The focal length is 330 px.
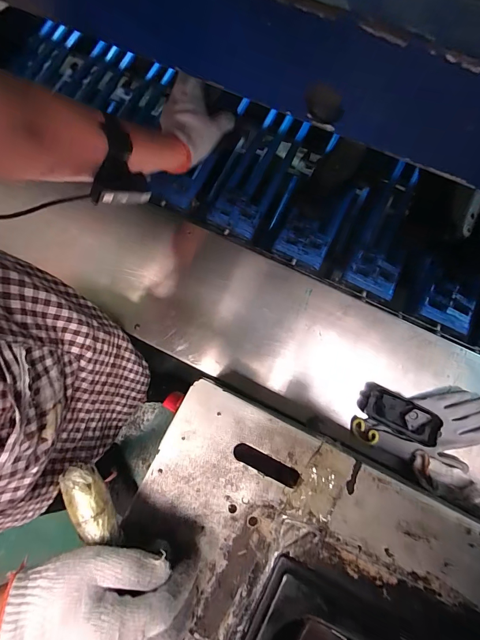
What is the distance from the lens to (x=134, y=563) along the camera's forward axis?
0.274 metres

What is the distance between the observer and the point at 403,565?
352 millimetres

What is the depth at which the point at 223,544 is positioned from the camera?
1.169 ft

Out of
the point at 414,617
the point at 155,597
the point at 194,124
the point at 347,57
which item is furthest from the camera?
the point at 194,124

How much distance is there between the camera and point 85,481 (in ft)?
0.995

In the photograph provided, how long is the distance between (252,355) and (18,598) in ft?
1.263

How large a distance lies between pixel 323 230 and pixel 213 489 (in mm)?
470

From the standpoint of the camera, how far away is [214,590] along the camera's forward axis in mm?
348

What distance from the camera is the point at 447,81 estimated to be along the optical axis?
0.601 ft

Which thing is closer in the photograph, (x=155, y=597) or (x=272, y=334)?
(x=155, y=597)

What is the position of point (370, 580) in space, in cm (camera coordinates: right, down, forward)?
(13.6, 27.4, 34.7)

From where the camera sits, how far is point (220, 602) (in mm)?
346

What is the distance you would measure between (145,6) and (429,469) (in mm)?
608

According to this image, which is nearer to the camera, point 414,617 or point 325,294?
point 414,617

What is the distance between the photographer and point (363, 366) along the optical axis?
0.544 metres

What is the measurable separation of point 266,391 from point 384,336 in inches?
8.50

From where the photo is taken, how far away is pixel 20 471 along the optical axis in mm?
338

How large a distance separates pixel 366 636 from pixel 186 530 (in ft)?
0.681

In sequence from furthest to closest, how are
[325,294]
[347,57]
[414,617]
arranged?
1. [325,294]
2. [414,617]
3. [347,57]

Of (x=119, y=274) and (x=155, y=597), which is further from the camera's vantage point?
(x=119, y=274)

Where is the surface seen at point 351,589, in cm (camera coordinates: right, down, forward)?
(11.7, 28.2, 34.6)

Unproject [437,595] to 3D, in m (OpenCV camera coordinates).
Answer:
(0.207, 0.288, 0.346)

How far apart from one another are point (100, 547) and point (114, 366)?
0.285 meters
